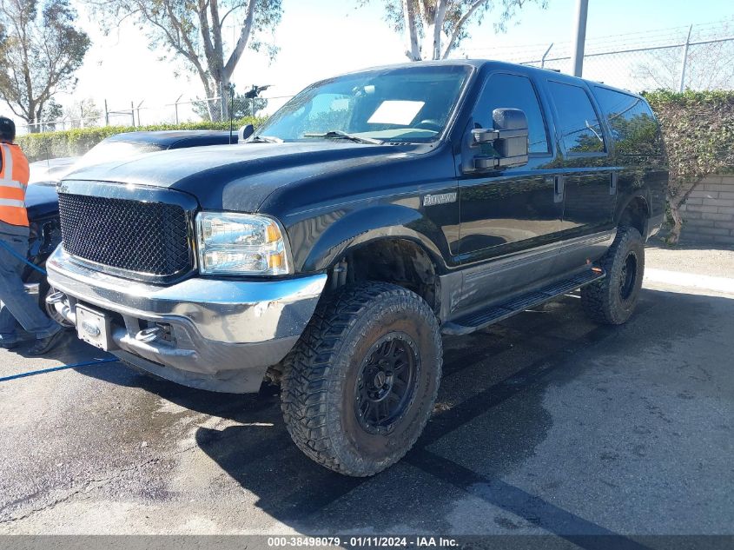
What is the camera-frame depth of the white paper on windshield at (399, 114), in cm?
367.0
